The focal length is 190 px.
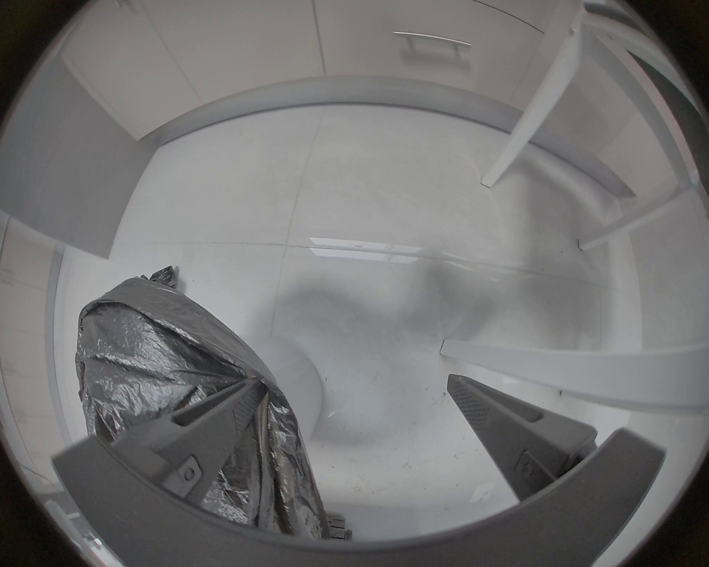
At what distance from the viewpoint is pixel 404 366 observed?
0.292 metres

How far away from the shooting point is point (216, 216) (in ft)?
1.198

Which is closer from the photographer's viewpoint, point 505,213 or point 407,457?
point 407,457

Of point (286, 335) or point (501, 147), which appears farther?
point (501, 147)

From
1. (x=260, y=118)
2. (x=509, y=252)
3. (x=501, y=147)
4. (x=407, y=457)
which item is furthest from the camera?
(x=260, y=118)

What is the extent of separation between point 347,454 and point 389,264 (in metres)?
0.343

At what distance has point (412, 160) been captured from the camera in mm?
371

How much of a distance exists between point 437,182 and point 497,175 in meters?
0.136

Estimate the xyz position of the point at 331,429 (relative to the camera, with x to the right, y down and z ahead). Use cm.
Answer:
(-3.8, 24.5, 27.5)

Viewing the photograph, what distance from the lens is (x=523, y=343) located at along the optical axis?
0.286m

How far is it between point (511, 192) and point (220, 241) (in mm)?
674

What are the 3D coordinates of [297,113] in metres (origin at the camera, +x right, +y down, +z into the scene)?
(-0.162, -0.491, 0.425)

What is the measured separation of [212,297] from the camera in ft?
1.076

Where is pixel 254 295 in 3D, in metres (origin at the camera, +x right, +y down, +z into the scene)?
(-0.182, 0.020, 0.326)

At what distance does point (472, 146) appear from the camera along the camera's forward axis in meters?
0.378

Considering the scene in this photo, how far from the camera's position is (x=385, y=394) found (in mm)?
284

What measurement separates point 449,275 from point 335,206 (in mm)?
249

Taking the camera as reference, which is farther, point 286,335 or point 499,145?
point 499,145

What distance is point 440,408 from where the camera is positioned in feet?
0.899

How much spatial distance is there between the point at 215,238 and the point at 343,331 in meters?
0.339

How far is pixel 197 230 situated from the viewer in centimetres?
36.1

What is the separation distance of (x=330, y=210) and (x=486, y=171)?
1.265 feet

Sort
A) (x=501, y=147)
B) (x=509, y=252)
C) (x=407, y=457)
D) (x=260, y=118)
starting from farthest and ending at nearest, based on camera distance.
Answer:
(x=260, y=118) → (x=501, y=147) → (x=509, y=252) → (x=407, y=457)
